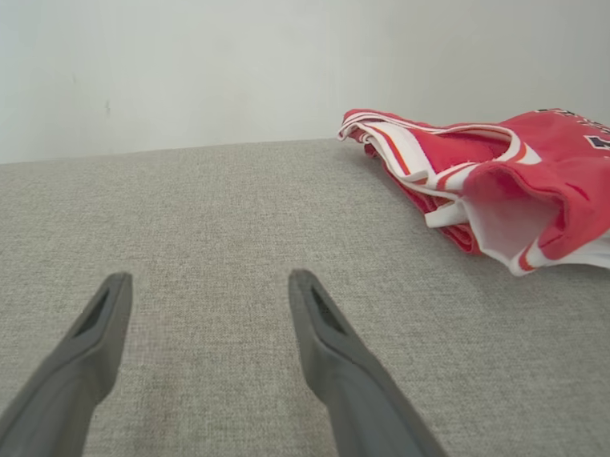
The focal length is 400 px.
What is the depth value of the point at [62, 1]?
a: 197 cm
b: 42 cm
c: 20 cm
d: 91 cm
b
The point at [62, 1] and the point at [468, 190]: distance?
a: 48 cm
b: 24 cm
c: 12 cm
a
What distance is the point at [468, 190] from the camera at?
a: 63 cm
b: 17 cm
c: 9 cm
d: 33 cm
b
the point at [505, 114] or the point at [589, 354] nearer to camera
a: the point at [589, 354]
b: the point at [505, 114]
a
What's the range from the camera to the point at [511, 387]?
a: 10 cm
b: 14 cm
b
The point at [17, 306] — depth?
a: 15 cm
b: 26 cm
a
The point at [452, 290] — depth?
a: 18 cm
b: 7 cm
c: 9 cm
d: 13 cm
a
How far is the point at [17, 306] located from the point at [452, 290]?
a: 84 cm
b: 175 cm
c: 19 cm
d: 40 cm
c
